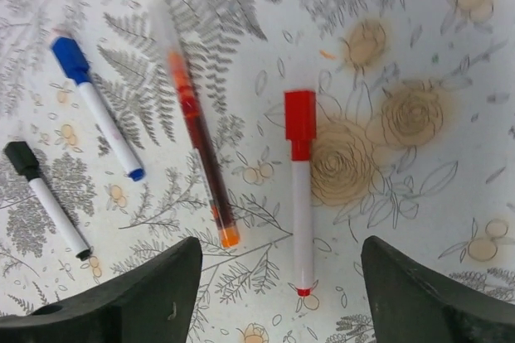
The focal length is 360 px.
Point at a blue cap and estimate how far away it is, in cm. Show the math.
Position in the image: (70, 58)
Endpoints: (59, 37), (84, 82)
Size in the image = sqrt((84 - 59)**2 + (82 - 37)**2) = 51 px
Physical size ~ 3.2 cm
Depth = focal length * physical size / size in the image = 360 * 3.2 / 51 = 22.6 cm
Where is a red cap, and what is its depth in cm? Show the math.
Position in the image: (300, 123)
Endpoints: (299, 89), (301, 160)
Size in the image = sqrt((301 - 299)**2 + (160 - 89)**2) = 71 px
Physical size ~ 3.3 cm
Depth = focal length * physical size / size in the image = 360 * 3.3 / 71 = 16.7 cm
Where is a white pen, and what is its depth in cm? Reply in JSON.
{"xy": [302, 193], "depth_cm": 18.4}
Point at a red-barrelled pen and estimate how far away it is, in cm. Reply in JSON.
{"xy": [200, 135], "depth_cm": 19.9}
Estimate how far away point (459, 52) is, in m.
0.150
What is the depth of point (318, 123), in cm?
17.9
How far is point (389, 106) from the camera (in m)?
0.164
